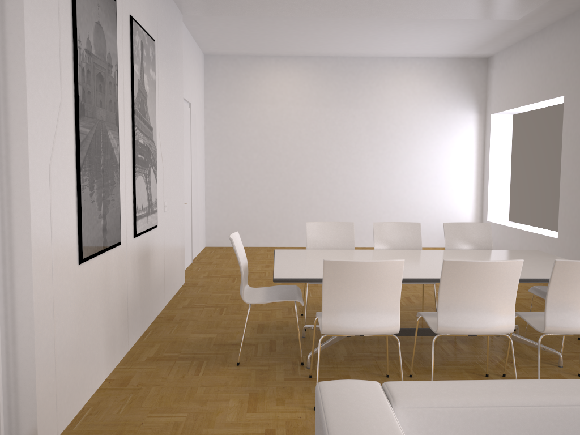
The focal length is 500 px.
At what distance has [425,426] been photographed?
1277 mm

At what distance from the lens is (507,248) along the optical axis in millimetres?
8401

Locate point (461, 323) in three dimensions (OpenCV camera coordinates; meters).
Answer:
(1.03, 0.70, 3.01)

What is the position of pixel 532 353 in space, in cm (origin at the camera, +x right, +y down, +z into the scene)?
(192, 116, 398)

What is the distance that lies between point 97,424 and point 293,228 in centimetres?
667

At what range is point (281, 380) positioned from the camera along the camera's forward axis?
3.45 metres

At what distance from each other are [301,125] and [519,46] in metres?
3.80

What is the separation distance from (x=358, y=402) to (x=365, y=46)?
7.85 meters

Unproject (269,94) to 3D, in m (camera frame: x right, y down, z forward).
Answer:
(-0.37, -2.05, 9.17)

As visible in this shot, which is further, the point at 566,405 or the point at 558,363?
the point at 558,363

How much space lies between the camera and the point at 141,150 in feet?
14.0

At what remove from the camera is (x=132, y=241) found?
408 centimetres

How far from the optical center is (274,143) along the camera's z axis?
30.3 feet

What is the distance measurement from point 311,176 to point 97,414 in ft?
22.2

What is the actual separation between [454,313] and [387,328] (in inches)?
16.4

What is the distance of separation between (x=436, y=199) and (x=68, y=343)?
7.72m

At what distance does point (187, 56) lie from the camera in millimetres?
7398

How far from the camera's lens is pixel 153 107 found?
4.66 m

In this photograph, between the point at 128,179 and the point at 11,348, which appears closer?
the point at 11,348

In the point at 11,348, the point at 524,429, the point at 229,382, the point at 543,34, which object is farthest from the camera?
the point at 543,34

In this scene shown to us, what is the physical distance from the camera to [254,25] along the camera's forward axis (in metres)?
7.22

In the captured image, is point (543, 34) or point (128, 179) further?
point (543, 34)

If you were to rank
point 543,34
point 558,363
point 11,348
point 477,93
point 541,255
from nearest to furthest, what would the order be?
1. point 11,348
2. point 558,363
3. point 541,255
4. point 543,34
5. point 477,93
